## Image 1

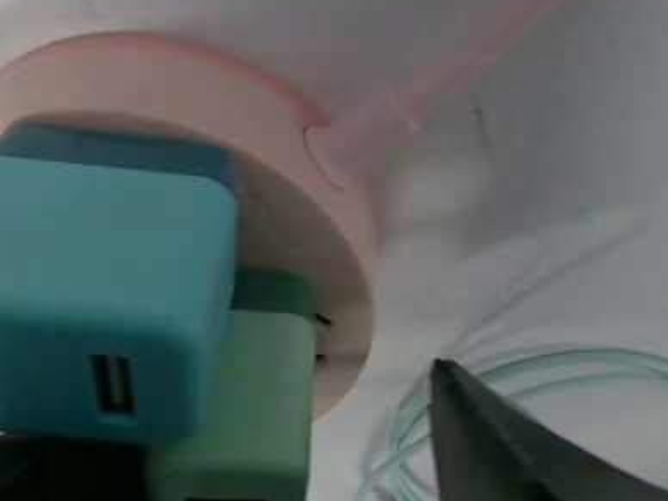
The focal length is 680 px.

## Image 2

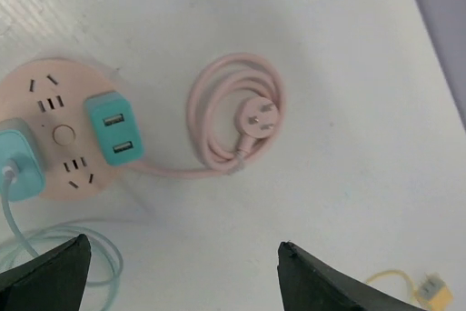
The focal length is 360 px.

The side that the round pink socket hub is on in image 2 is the left.
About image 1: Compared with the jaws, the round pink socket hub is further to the left in the image.
